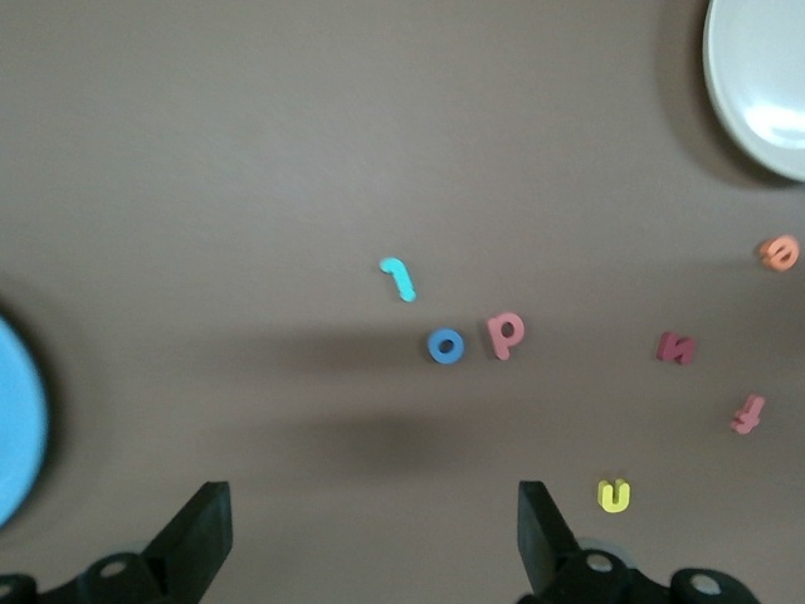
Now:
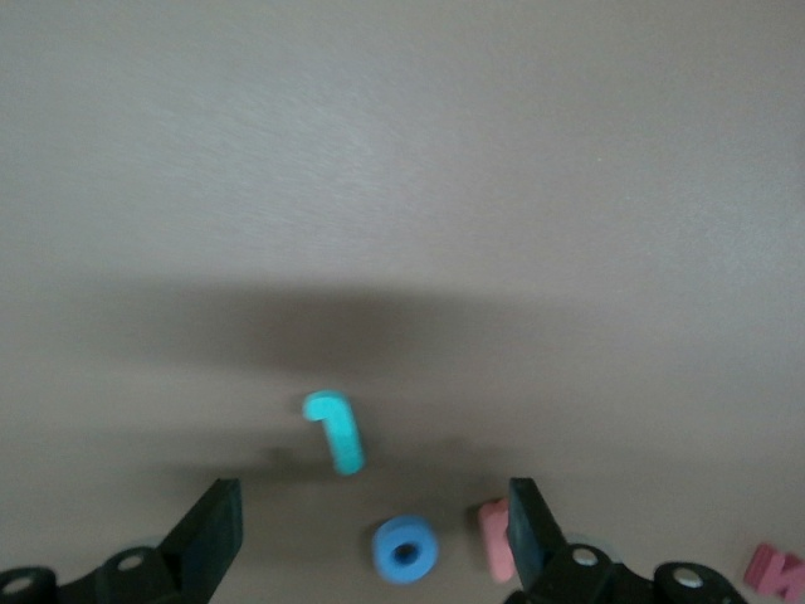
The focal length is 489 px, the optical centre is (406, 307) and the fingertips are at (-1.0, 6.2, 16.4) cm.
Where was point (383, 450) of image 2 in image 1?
[430, 290]
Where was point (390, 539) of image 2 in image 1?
[437, 337]
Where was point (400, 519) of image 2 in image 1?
[441, 329]
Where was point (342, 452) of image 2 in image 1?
[404, 288]
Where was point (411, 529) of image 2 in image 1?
[448, 332]
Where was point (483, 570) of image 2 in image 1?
[492, 358]
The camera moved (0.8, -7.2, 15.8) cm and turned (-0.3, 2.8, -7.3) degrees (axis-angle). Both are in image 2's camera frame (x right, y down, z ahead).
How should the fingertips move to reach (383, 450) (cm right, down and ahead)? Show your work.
Match in image 1: (430, 290)
Lens distortion: small
With the camera's turn undone = (430, 290) rotated by (0.3, -2.8, 7.3) degrees = (408, 289)
Disparity in y = 289 − 450 = -161 px
Pixels from centre = 289 − 307 = -18 px
Depth = (focal length × move down − pixels from centre × move ahead) ÷ disparity = (489 × (-7.2) − (-18) × 15.8) ÷ (-161) = (-3520.8 − (-284.4)) ÷ (-161) = -3236.4 ÷ (-161) = 20.1 cm
Right of the camera = (x − centre x) × depth ÷ focal length = (383 − 406) × 20.1 ÷ 489 = -0.9 cm
Down from the camera = (y − centre y) × depth ÷ focal length = (450 − 307) × 20.1 ÷ 489 = 5.9 cm
From the fingertips = (right, down, depth) − fingertips = (-0.9, 5.9, 20.1) − (-1.0, 6.2, 16.4) = (0.1, -0.3, 3.7) cm
Between the fingers? no
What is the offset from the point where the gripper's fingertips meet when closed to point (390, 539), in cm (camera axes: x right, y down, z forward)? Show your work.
Match in image 1: (437, 337)
Lens distortion: small
With the camera's turn undone = (437, 337) rotated by (0.3, -2.8, 7.3) degrees = (409, 337)
Disparity in y = 337 − 539 = -202 px
Pixels from centre = 337 − 307 = 30 px
Depth = (focal length × move down − pixels from centre × move ahead) ÷ disparity = (489 × (-7.2) − 30 × 15.8) ÷ (-202) = (-3520.8 − 474) ÷ (-202) = -3994.8 ÷ (-202) = 19.8 cm
Right of the camera = (x − centre x) × depth ÷ focal length = (390 − 406) × 19.8 ÷ 489 = -0.6 cm
Down from the camera = (y − centre y) × depth ÷ focal length = (539 − 307) × 19.8 ÷ 489 = 9.4 cm
From the fingertips = (right, down, depth) − fingertips = (-0.6, 9.4, 19.8) − (-1.0, 6.2, 16.4) = (0.4, 3.2, 3.4) cm
Between the fingers? no
